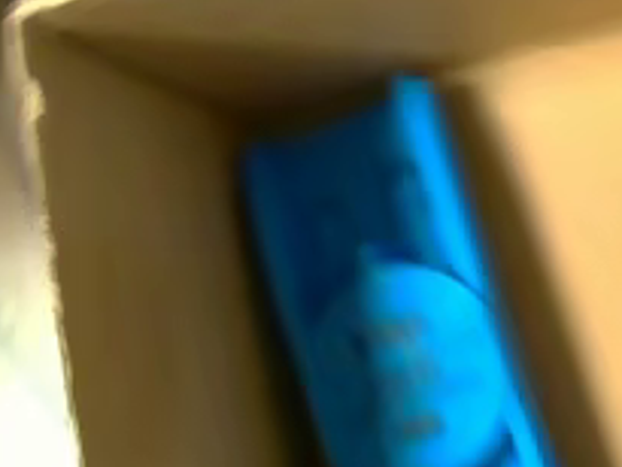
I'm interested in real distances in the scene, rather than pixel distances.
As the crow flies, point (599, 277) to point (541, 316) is 0.7 inches.
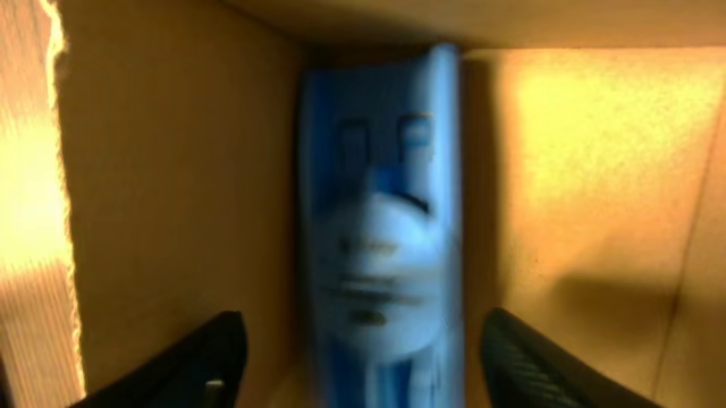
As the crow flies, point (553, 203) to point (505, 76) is 1.8 inches.
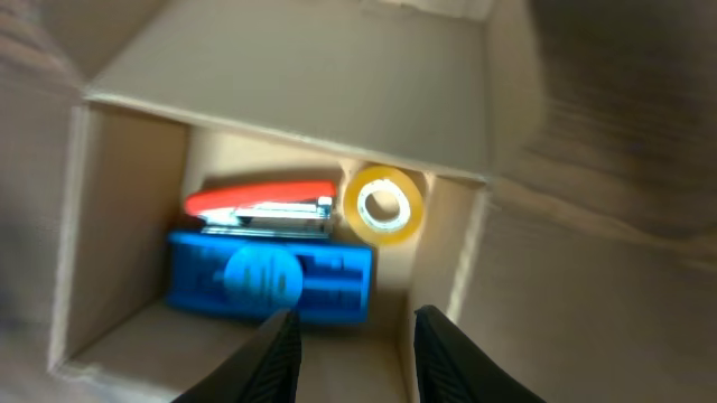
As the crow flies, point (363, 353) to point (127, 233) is 6.8 inches.
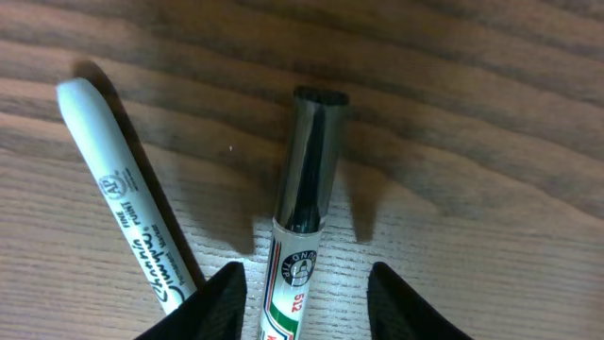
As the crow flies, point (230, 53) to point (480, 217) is 3.7 inches.
